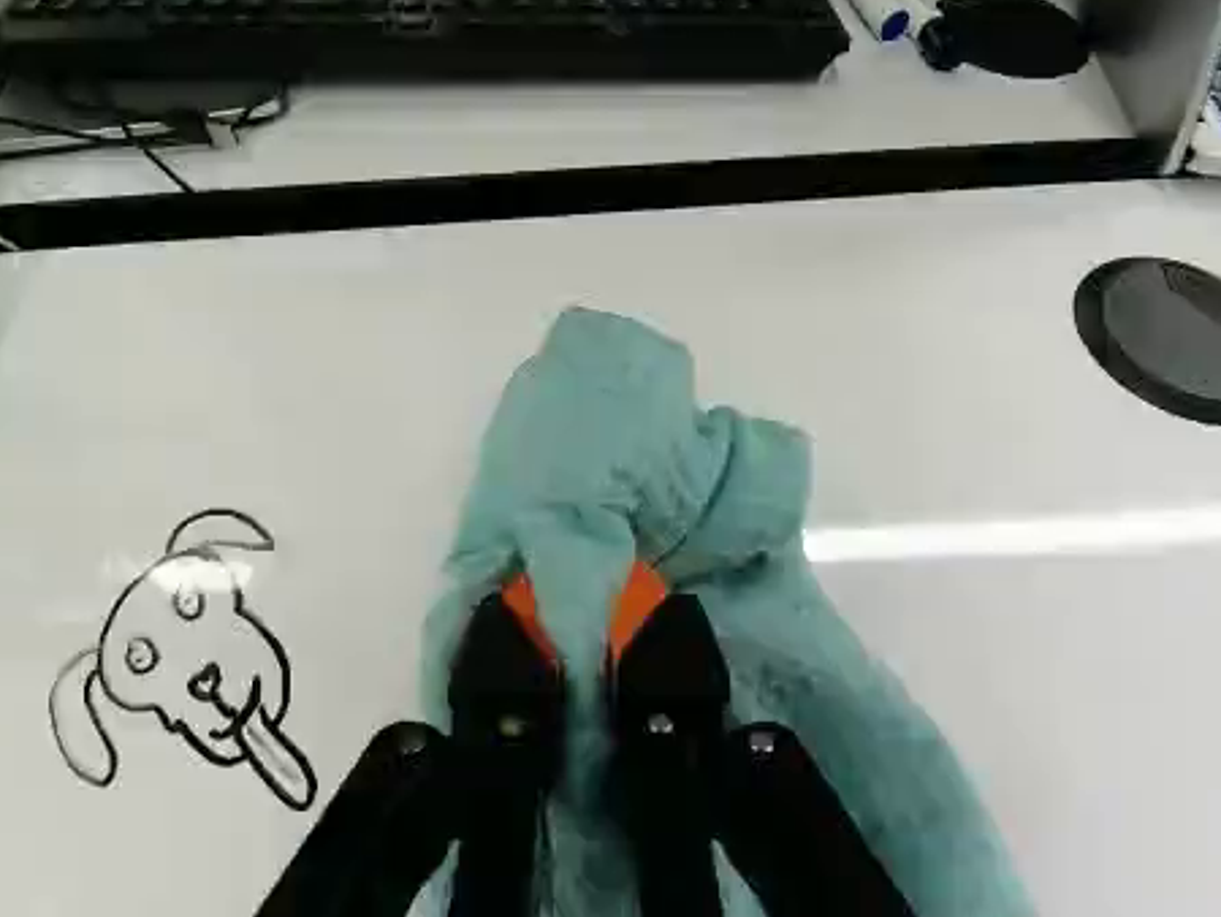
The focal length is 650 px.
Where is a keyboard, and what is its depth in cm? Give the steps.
Position in the image: (419, 12)
Edges: (6, 9), (831, 9)
Span in the image = 831 - 6 = 825 px
True span ≈ 42.4 cm
Distance = focal length · true span / span in the image = 650 · 42.4 / 825 = 33.4 cm
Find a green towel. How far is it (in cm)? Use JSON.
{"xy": [628, 430], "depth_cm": 16.6}
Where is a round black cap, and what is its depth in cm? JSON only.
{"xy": [1181, 337], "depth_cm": 27.2}
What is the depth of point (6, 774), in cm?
19.7
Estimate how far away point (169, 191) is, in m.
0.311
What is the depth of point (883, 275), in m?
0.291
